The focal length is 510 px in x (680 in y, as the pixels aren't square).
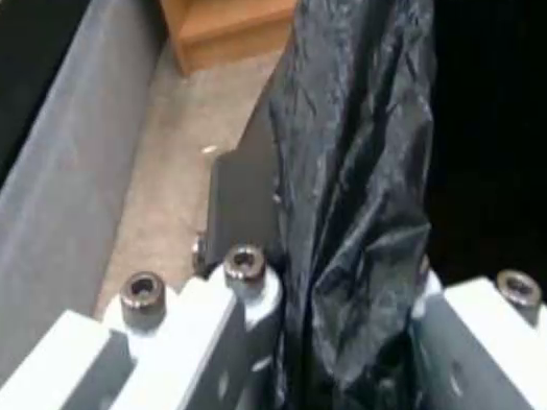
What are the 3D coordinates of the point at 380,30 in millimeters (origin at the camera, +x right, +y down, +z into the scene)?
(23, -28, 109)

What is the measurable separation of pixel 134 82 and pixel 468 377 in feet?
2.971

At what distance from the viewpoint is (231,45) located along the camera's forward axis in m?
0.985

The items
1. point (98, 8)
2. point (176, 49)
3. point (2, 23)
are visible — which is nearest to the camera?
point (2, 23)

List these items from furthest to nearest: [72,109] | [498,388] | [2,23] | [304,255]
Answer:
[72,109]
[2,23]
[304,255]
[498,388]

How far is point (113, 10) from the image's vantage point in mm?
861

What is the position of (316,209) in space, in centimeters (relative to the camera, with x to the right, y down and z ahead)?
(0.8, 0.0, 9.9)

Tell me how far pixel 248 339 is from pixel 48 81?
70.8 cm

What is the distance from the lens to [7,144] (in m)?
0.615

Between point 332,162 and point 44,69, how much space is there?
0.706 meters

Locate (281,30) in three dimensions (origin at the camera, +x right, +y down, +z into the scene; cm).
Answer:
(1.4, -25.1, 95.9)

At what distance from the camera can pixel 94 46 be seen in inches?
31.16

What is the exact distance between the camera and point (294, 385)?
99mm

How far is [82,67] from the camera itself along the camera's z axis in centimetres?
75.4

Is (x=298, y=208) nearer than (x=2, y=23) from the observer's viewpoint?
Yes

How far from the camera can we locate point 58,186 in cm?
65.4

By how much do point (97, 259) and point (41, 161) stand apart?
0.145m

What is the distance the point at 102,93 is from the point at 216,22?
28.1 centimetres

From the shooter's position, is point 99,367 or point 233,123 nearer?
point 99,367

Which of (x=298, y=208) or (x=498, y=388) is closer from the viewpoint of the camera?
(x=498, y=388)

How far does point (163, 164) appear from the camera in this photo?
869 millimetres

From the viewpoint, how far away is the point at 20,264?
56.9cm
